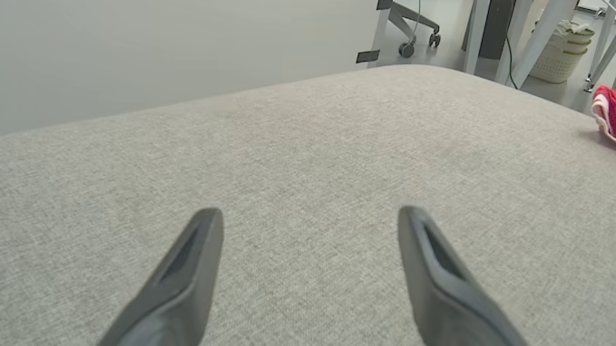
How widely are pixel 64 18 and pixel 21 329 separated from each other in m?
0.407

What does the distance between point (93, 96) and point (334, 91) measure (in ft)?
0.945

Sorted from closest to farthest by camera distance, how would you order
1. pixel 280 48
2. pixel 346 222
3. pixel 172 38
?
1. pixel 346 222
2. pixel 172 38
3. pixel 280 48

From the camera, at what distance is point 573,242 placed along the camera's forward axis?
0.229 metres

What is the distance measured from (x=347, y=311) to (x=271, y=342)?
3.2 cm

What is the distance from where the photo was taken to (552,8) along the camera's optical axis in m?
1.099

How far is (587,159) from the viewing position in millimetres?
339

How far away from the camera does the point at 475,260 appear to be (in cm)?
19.9

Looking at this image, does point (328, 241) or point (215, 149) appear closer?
point (328, 241)

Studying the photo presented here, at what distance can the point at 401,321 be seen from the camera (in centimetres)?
15.9

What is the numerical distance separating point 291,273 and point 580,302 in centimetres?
12.5

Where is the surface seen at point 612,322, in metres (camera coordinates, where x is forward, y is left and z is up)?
(0.182, -0.126, -0.062)

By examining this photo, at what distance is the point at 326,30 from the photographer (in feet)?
2.343

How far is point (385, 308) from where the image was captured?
163mm

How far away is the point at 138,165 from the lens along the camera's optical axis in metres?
0.224

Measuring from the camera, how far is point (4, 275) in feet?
0.474

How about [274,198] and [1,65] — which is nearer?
[274,198]

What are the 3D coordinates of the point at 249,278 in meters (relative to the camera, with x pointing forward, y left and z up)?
(0.164, 0.022, -0.039)

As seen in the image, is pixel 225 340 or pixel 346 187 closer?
pixel 225 340

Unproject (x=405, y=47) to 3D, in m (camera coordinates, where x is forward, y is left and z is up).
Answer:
(2.061, -0.440, 0.575)

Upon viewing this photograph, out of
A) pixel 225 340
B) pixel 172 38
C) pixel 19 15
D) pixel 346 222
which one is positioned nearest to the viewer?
pixel 225 340

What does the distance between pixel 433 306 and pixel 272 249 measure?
0.105 m

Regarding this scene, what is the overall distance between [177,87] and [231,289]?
0.464 meters
